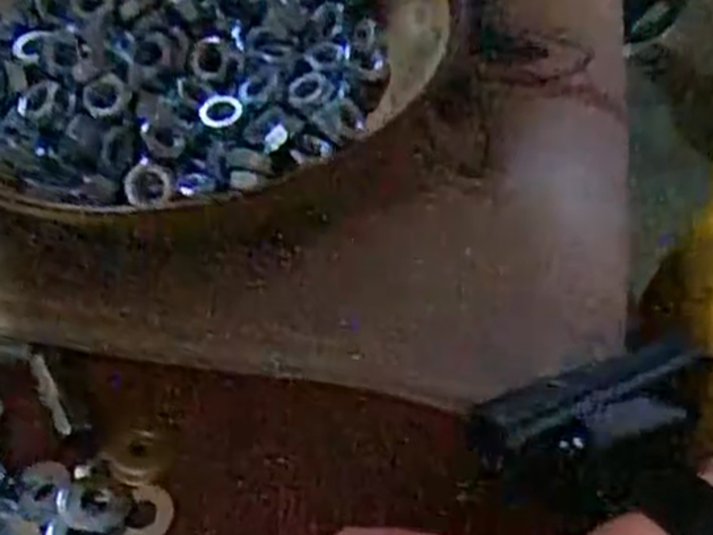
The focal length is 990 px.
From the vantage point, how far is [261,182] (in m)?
0.346

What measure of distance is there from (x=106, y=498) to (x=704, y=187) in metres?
0.318

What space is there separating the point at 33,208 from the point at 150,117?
0.053 metres

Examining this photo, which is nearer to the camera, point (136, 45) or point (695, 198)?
point (136, 45)

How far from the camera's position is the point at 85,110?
34.7 centimetres

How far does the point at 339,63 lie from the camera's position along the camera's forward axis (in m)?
0.368

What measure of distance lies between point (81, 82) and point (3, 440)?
12.9 cm

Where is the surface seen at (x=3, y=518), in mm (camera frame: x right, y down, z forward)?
(-113, 80, 306)

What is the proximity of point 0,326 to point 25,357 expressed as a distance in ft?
0.046

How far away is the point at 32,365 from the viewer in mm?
335

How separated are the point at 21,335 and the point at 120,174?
66mm

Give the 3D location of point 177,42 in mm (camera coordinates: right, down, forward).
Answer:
(-68, -85, 378)

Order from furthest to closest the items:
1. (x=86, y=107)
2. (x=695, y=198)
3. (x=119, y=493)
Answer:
1. (x=695, y=198)
2. (x=86, y=107)
3. (x=119, y=493)

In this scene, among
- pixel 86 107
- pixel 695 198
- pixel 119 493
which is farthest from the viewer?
pixel 695 198

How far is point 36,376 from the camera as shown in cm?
33.2

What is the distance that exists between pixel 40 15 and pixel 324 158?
0.411 ft

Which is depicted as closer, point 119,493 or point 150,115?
point 119,493

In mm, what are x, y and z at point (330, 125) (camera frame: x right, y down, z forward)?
(-10, -49, 350)

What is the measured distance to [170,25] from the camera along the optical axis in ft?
1.241

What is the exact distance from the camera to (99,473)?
0.318 m

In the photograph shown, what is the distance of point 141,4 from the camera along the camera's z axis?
1.238 feet

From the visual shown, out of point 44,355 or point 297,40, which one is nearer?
point 44,355

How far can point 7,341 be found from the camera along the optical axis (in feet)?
1.104
